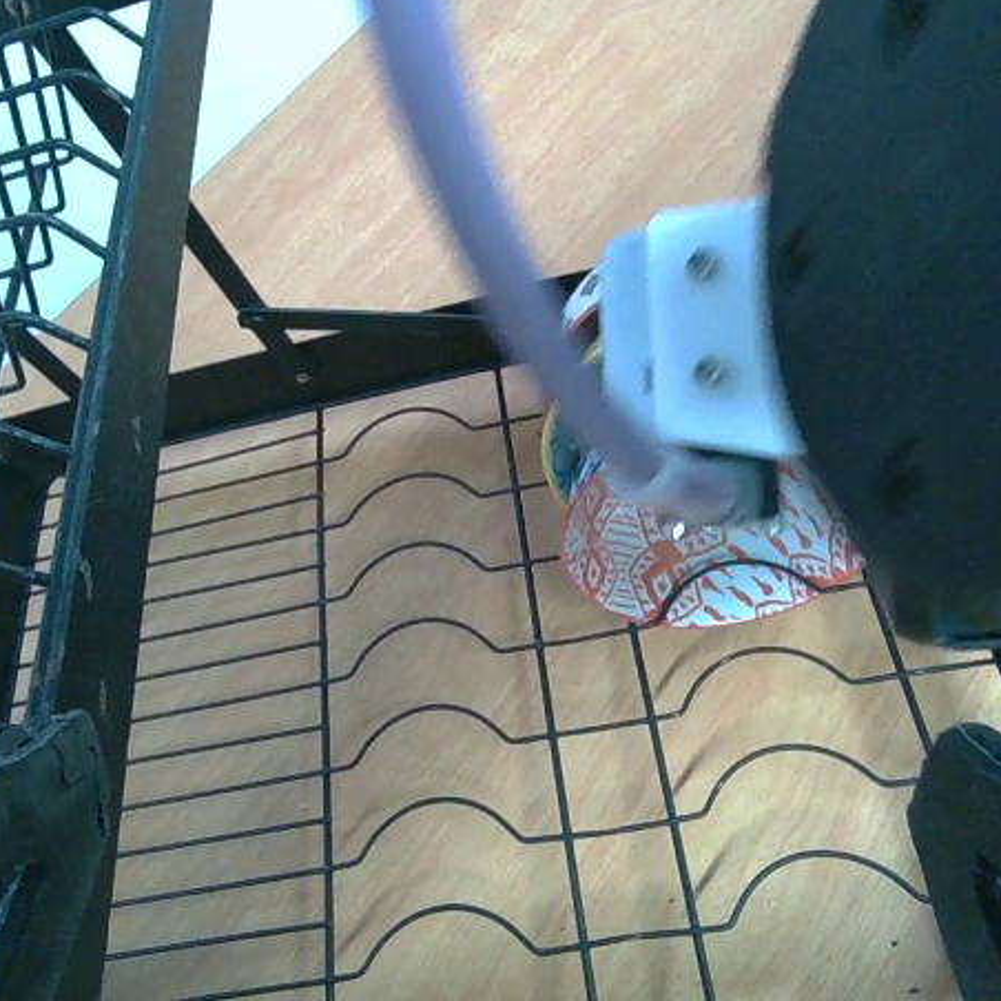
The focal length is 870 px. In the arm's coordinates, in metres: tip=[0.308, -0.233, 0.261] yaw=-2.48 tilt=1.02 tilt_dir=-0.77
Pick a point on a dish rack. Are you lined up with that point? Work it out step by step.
Dish rack: pixel (27, 475)
Spot straight below the gripper: (658, 924)
Error right in the picture ~ -0.301 m
Error up in the picture ~ 0.200 m
Picture right, in the arm's axes = (cos(yaw), sin(yaw)) = (cos(-2.48), sin(-2.48)) = (-0.789, -0.614)
Picture up, in the arm's axes = (-sin(yaw), cos(yaw)) = (0.614, -0.789)
Move = error right * picture right + error up * picture up = -0.301 * (-0.789, -0.614) + 0.200 * (0.614, -0.789) = (0.360, 0.027) m
Target = tip + move = (0.308, -0.233) + (0.360, 0.027) = (0.668, -0.206) m
Distance to move = sqrt(0.360**2 + 0.027**2) = 0.361 m
Lined up (within 0.02 m)? 0.361 >= 0.02, so no
